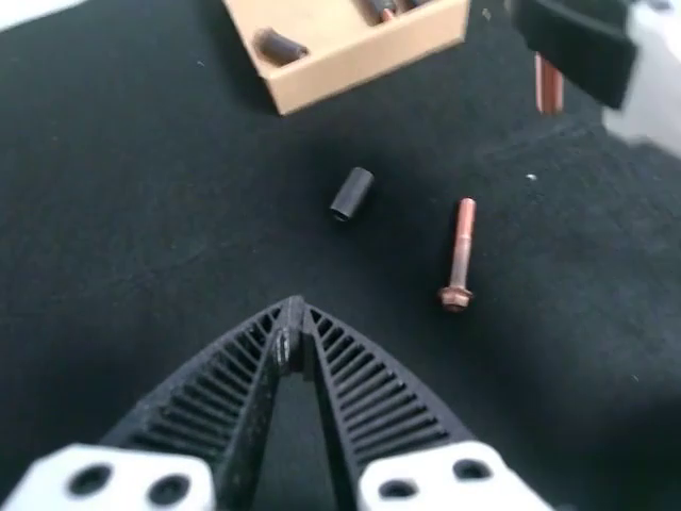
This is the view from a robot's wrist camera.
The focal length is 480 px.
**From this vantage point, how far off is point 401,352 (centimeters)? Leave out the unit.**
28.3

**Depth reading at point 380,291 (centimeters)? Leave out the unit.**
29.9

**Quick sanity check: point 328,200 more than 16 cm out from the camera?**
yes

